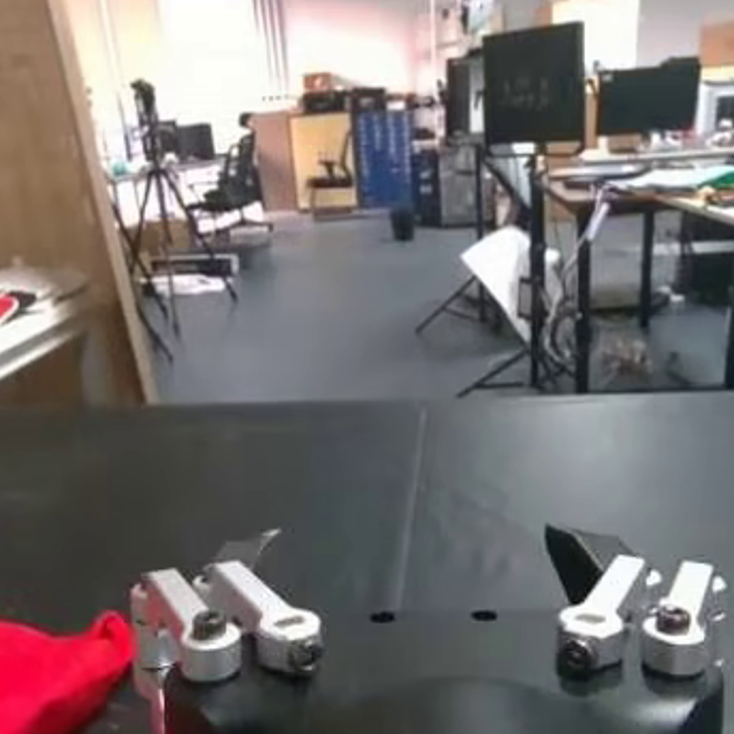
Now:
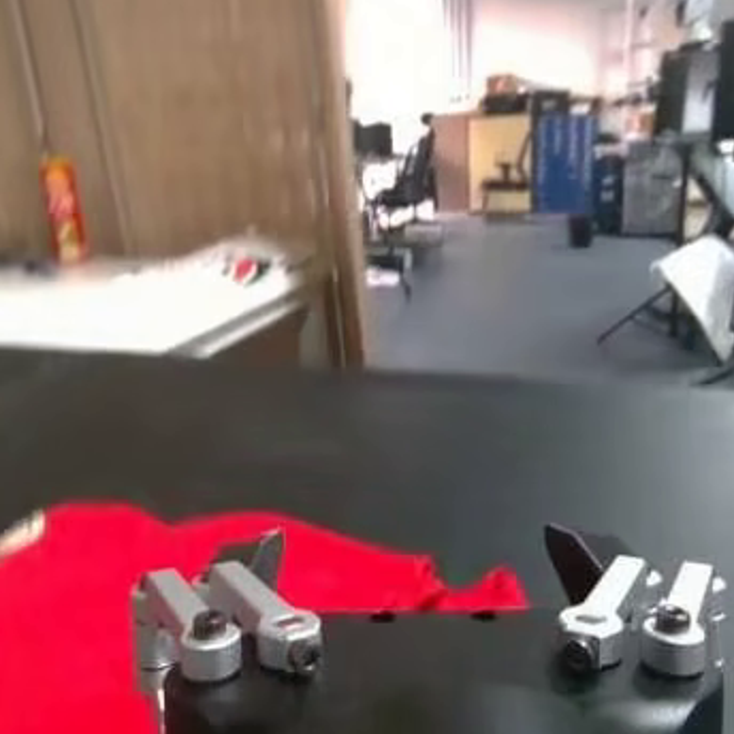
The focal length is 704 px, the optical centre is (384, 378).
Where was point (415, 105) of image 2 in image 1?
[231, 106]
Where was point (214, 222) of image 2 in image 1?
out of view
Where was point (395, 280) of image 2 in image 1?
[221, 286]
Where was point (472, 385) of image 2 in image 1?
[187, 416]
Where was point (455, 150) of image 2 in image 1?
[278, 149]
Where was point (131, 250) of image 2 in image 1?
out of view
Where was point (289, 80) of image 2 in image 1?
[46, 103]
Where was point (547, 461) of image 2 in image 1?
[225, 488]
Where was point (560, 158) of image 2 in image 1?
[381, 154]
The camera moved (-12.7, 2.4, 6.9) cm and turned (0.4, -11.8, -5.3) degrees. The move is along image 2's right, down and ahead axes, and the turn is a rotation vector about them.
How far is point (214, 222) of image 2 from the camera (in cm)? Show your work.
Match in image 1: out of view, so can't triangulate
Estimated depth ≈ 154.4 cm
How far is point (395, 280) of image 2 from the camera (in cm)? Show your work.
Match in image 1: (221, 286)
Lens distortion: small
Corrected for the turn = (221, 286) rotated by (-0.4, 11.8, 5.3) degrees = (377, 286)
Parallax in x = 377 - 395 = -18 px
Pixels from centre = 377 - 384 = -7 px
Depth = (focal length * move right - pixels from centre * move ahead) / parallax = (704 * (-12.7) - (-7) * 6.9) / (-18) = (-8940.8 - (-48.3)) / (-18) = -8892.5 / (-18) = 494.0 cm
